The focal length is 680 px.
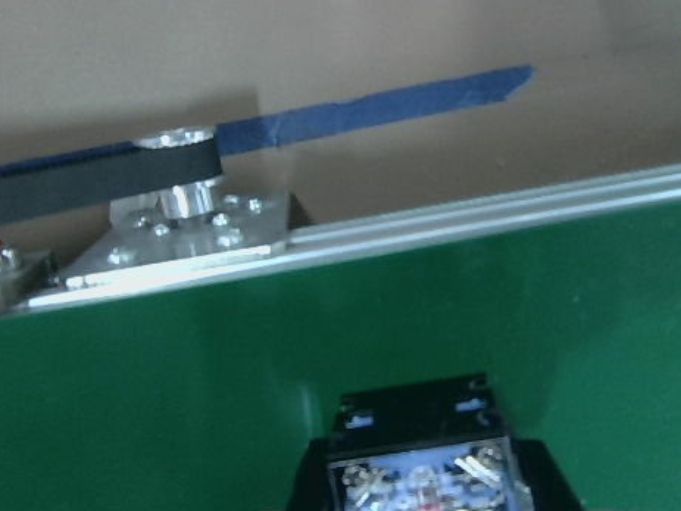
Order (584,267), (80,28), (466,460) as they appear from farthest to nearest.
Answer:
(80,28) > (584,267) > (466,460)

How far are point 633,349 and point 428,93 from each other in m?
0.10

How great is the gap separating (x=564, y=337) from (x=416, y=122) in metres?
0.09

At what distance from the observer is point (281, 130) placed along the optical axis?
0.21m

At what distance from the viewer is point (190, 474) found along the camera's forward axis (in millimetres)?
161

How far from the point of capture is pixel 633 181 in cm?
16.4

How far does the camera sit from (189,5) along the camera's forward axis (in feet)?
0.65

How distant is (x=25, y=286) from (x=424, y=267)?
8.7 cm

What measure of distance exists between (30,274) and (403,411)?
0.283 feet

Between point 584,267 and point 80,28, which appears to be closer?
point 584,267

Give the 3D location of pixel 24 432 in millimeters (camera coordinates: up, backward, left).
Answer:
(-39, -154, 69)

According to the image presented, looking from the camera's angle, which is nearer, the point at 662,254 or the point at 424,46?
the point at 662,254

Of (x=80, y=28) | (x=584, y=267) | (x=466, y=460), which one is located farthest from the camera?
(x=80, y=28)

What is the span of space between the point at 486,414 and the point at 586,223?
0.05 meters

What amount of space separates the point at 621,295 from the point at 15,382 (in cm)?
13.7

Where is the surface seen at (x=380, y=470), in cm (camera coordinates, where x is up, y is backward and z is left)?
(-4.0, -12.8, -0.7)

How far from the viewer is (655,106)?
0.22 m

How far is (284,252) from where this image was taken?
0.15m

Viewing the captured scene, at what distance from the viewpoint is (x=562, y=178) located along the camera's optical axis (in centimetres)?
22.2

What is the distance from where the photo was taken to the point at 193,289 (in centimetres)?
14.8

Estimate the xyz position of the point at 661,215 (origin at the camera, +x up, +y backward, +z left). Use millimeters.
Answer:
(9, -153, -73)

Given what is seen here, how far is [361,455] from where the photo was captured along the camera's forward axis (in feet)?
0.42

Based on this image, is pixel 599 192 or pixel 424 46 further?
pixel 424 46
